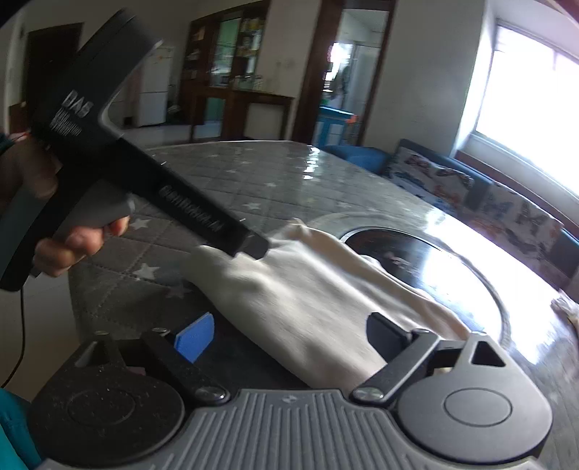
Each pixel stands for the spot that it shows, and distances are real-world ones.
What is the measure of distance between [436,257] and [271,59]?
3183 millimetres

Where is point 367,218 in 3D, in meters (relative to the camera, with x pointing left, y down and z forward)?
(-0.130, -0.052, 0.436)

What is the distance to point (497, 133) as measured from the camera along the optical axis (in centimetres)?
184.4

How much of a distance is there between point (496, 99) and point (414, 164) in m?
1.409

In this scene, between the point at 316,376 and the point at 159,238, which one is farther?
the point at 159,238

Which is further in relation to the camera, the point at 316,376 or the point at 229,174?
the point at 229,174

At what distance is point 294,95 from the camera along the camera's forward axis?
2546 mm

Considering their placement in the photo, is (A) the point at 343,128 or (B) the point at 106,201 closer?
(B) the point at 106,201

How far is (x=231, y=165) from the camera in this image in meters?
0.520

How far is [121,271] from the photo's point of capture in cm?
21.6

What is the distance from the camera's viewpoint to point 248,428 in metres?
0.043

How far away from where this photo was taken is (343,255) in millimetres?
275

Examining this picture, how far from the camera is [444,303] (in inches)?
10.89

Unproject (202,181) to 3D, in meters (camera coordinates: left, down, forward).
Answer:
(0.148, -0.115, 0.427)

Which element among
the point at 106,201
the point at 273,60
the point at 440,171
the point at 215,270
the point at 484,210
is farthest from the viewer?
the point at 273,60

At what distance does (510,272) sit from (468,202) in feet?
4.673

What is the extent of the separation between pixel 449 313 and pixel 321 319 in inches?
5.46

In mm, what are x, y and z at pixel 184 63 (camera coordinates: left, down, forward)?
(1960, -3439, 3816)

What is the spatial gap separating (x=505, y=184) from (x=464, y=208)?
2.239ft

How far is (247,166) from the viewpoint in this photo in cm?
53.1

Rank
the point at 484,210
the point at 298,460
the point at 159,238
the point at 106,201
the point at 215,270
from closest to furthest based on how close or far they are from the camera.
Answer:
the point at 298,460 < the point at 106,201 < the point at 215,270 < the point at 159,238 < the point at 484,210

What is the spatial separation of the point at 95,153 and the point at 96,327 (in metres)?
0.134

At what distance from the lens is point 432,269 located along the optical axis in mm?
337
